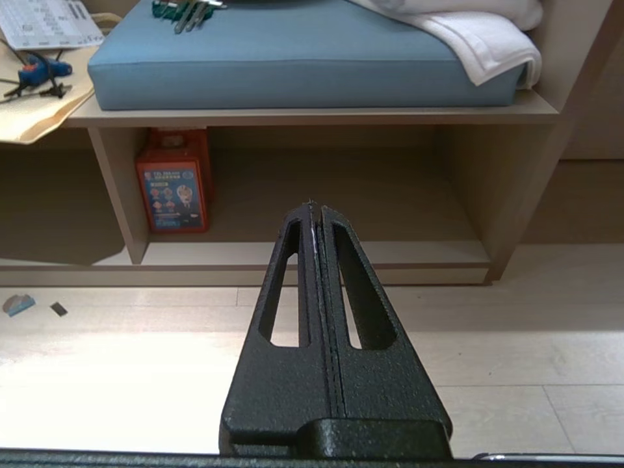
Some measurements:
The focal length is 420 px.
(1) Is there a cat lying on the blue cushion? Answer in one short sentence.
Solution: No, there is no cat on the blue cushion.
(2) Check the photo: how much farther is the spot near [346, 191] than the point at [148, 91]? I need it in centimeters. Answer in a sentence.
Solution: In this image, the spot near [346, 191] is behind the point at [148, 91] by roughly 45.2 centimeters.
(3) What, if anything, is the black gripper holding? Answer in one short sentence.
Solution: The gripper isn't holding anything.
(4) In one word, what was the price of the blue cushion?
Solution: Unknown
